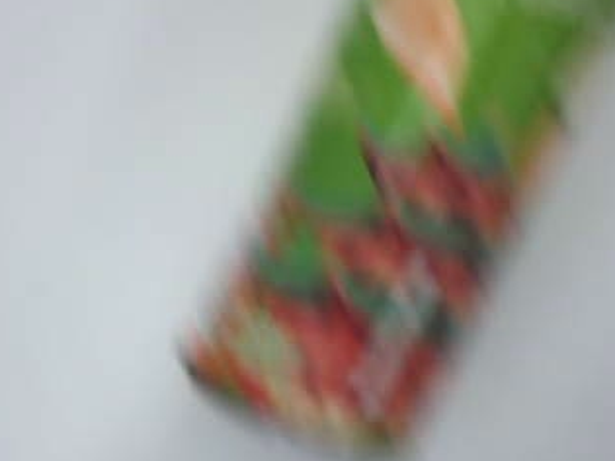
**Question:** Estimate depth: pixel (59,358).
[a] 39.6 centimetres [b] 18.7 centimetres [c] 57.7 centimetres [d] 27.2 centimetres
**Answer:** d

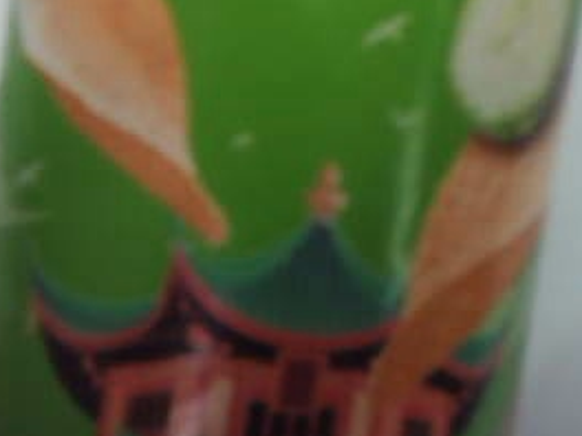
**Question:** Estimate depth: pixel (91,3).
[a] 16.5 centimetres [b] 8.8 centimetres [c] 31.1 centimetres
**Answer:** b

